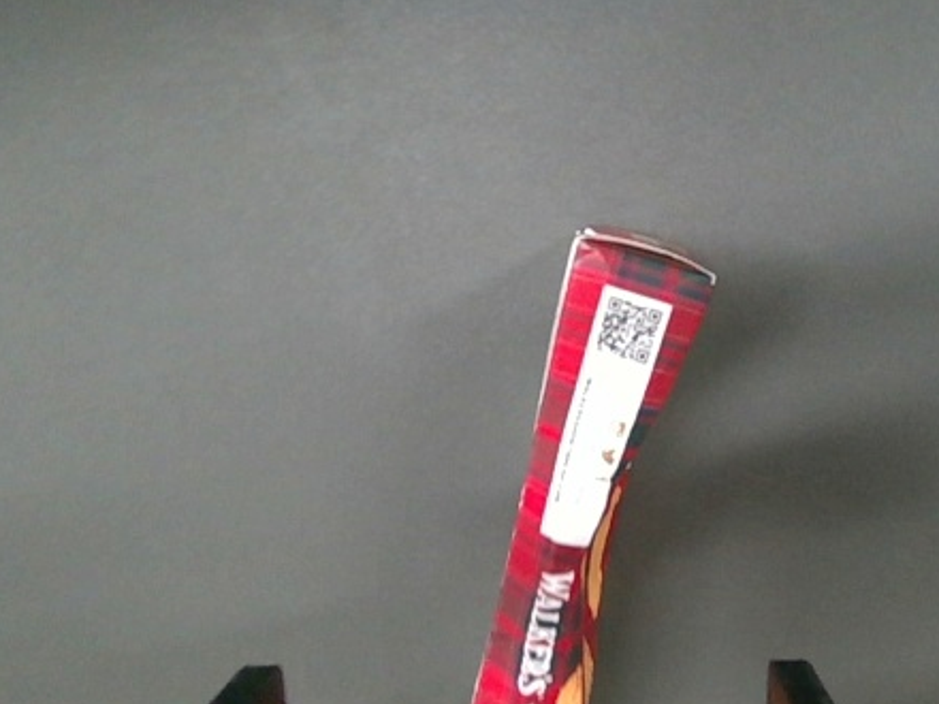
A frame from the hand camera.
Question: How far past the fingertips, in the pointing direction, is the red cookie box at (581, 523)? I need it in meters. Tell me briefly.
Answer: 0.075 m.

Question: The red cookie box at (581, 523) relative to the end effector axis, up/down, as seen from the wrist camera? I need it in meters. Tell me briefly.
Answer: About 0.006 m up.

Question: What direction, left or right, puts the gripper in line with the red cookie box at (581, 523)? Tell me briefly.
Answer: Right, no doubt.

